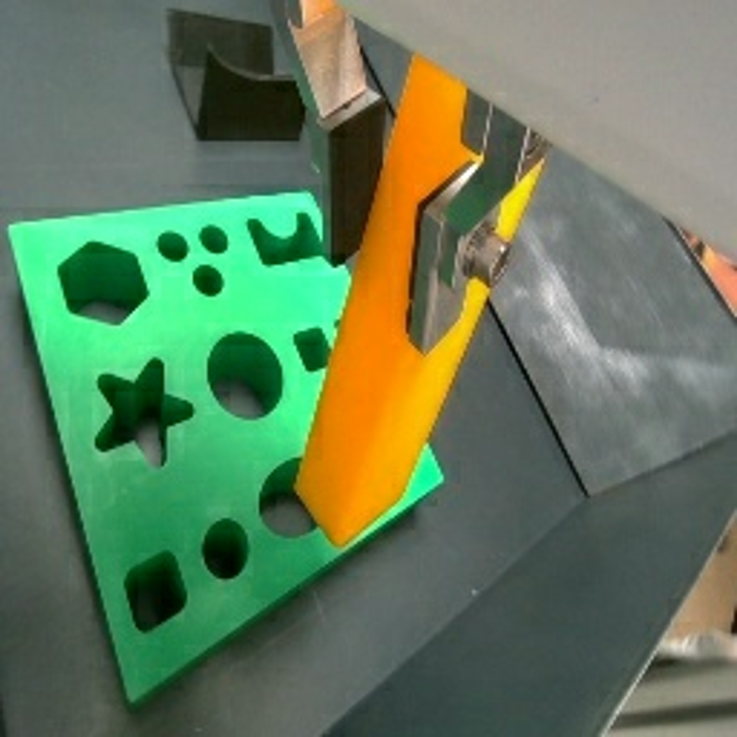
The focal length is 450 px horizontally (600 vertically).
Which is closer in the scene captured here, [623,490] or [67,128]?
[67,128]

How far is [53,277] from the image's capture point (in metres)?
0.279

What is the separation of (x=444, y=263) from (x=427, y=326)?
0.019 m

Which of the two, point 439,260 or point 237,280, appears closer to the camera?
point 439,260

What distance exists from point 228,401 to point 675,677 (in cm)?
35.9

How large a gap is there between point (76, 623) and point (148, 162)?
0.300 m

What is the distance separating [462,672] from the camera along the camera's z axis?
11.51 inches

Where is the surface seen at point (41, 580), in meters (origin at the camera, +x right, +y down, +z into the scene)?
(-0.183, 0.090, 0.256)

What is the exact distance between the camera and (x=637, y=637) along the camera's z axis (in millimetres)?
252

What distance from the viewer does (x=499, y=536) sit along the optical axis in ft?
1.361

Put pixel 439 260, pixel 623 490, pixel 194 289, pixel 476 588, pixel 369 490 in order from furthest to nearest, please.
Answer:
pixel 623 490 → pixel 476 588 → pixel 194 289 → pixel 369 490 → pixel 439 260

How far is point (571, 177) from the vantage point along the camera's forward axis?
54.7 cm

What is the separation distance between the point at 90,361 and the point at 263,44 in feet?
1.257

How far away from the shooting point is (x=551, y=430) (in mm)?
508

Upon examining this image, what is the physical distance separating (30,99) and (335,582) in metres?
0.400

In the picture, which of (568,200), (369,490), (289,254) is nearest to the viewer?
(369,490)

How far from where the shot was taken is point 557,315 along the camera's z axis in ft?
1.712

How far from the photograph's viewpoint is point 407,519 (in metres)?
0.380

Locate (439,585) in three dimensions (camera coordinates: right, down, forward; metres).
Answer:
(0.065, 0.131, 0.367)

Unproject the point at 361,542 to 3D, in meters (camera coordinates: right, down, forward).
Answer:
(0.001, 0.088, 0.309)

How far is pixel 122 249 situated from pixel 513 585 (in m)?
0.356

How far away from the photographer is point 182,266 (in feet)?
1.063

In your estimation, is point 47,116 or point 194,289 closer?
point 194,289
